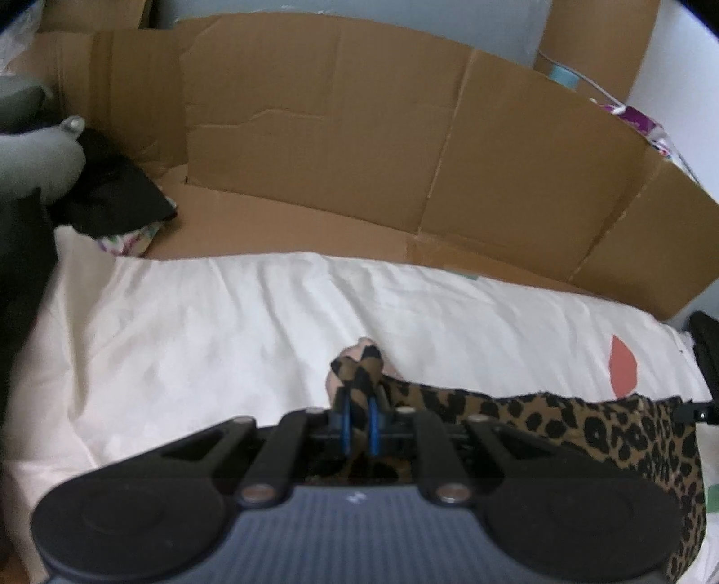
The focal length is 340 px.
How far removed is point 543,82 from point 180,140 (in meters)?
0.41

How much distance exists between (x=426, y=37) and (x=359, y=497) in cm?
32.0

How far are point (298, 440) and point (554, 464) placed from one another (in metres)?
0.06

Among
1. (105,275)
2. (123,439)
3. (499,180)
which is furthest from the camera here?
(499,180)

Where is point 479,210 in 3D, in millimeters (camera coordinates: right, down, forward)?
(131, -108, 325)

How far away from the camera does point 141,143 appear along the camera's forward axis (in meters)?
0.33

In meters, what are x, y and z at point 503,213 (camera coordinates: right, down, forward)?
(0.158, -0.104, 0.319)

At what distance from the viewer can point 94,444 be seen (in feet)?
0.46

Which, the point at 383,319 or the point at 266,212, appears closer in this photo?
the point at 383,319

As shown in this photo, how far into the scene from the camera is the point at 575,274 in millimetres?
344

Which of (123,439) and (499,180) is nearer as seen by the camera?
(123,439)

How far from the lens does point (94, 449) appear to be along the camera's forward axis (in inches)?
5.47

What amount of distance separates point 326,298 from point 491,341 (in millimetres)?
140

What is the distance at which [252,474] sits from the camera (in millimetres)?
63

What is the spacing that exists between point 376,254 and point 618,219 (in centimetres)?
27.4

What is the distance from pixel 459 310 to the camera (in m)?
0.28

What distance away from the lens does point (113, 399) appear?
168mm

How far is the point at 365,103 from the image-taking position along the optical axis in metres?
0.27

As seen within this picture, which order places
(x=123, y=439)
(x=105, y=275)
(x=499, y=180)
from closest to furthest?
(x=123, y=439)
(x=105, y=275)
(x=499, y=180)

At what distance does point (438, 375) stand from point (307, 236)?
195mm

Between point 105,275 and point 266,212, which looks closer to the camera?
point 105,275

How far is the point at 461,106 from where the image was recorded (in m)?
0.25

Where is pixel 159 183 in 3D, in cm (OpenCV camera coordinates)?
(-25.6, -16.6, 35.4)
